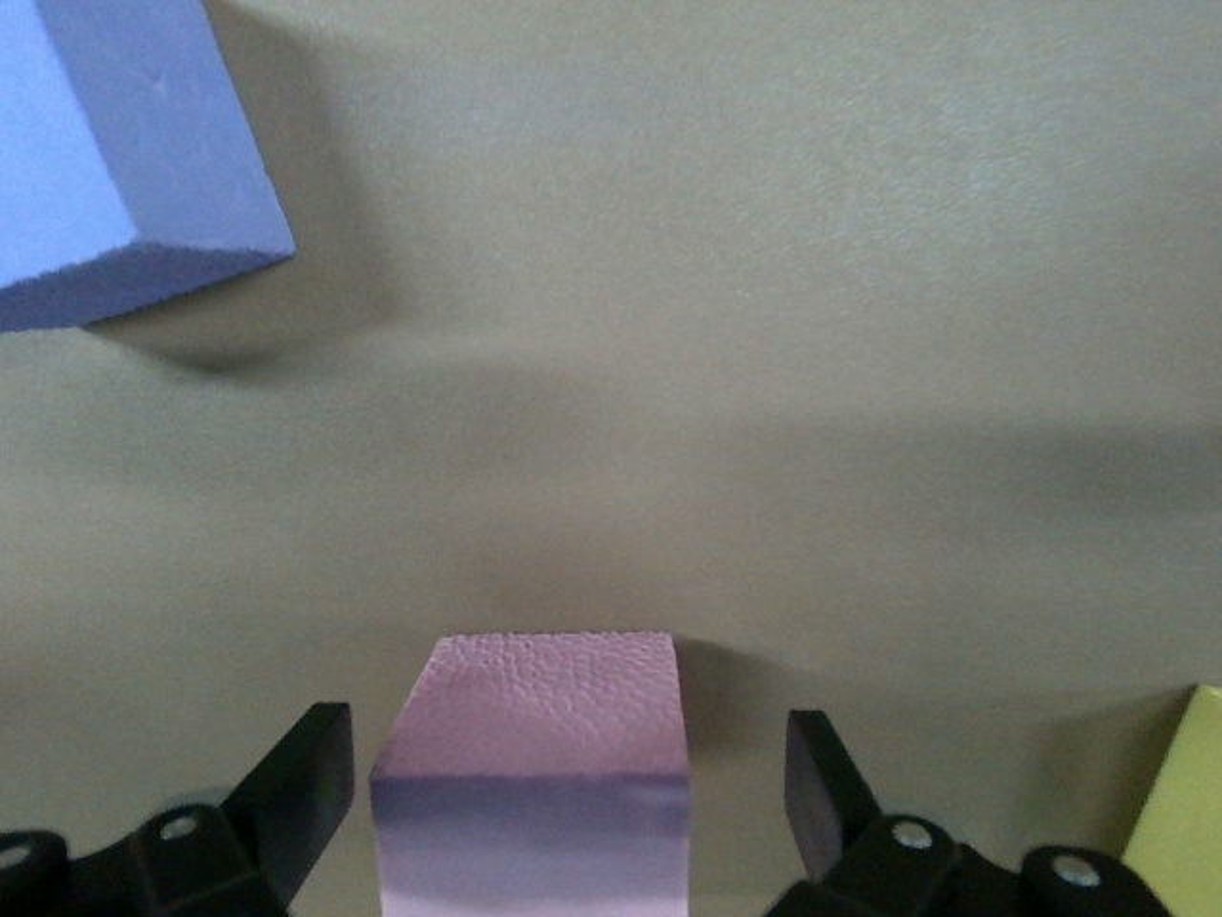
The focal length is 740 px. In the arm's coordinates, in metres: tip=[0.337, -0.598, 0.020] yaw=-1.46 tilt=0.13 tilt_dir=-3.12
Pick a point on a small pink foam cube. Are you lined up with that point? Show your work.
Small pink foam cube: at (535, 765)
Spot straight below the gripper: (570, 746)
Gap right in the image ≈ -0.004 m
Gap up in the image ≈ 0.017 m (measured parallel to the ground, though from here the point appears below the landing spot)
Image right, in the arm's axes = (cos(yaw), sin(yaw)) = (cos(-1.46), sin(-1.46)) = (0.111, -0.994)
Image up, in the arm's axes = (-sin(yaw), cos(yaw)) = (0.994, 0.111)
Move = gap right × image right + gap up × image up = -0.004 × (0.111, -0.994) + 0.017 × (0.994, 0.111) = (0.016, 0.006) m
Target = tip + move = (0.337, -0.598) + (0.016, 0.006) = (0.353, -0.592) m
Length of the move = √(0.016² + 0.006²) = 0.017 m
Lined up (within 0.02 m)? 0.017 < 0.02, so yes
